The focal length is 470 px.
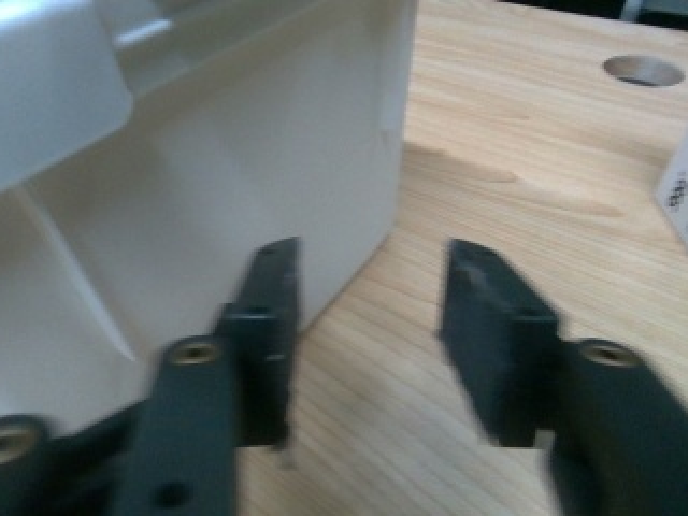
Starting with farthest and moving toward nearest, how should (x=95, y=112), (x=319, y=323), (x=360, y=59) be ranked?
(x=319, y=323) → (x=360, y=59) → (x=95, y=112)

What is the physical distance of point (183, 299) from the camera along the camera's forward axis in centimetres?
10.8

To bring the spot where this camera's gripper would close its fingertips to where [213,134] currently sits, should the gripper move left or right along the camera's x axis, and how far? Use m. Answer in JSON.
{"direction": "left", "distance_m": 0.031}

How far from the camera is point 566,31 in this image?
38.0cm

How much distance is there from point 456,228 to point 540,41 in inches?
9.20

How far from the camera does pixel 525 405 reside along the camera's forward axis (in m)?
0.077

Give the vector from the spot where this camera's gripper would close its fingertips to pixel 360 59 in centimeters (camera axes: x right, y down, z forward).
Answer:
(0.0, -6.1, 1.6)

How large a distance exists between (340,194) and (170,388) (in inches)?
4.01

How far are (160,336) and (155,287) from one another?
1.4 cm

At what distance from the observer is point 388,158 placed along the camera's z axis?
0.172 metres

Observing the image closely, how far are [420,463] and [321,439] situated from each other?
0.032 m

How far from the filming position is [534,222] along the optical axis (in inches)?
8.77

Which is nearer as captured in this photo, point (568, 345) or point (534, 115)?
point (568, 345)

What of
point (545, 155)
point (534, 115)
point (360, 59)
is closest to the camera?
point (360, 59)

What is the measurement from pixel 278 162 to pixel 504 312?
6.8cm

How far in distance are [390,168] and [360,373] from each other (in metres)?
0.077

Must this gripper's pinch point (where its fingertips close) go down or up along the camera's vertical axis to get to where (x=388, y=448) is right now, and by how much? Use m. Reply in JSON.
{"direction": "down", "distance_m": 0.054}

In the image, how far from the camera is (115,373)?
98 millimetres

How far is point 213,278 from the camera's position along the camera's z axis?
0.114 metres

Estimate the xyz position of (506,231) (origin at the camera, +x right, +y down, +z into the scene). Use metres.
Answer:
(0.075, -0.012, 0.219)

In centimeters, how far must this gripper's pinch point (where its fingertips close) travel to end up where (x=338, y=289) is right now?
7.3

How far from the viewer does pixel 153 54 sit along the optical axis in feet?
0.226

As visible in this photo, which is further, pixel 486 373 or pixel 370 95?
pixel 370 95

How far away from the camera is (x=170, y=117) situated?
8.3cm

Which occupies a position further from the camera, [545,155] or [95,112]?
[545,155]

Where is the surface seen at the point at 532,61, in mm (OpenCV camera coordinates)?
(136, -143, 342)

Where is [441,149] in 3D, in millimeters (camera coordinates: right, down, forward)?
(55, -62, 267)
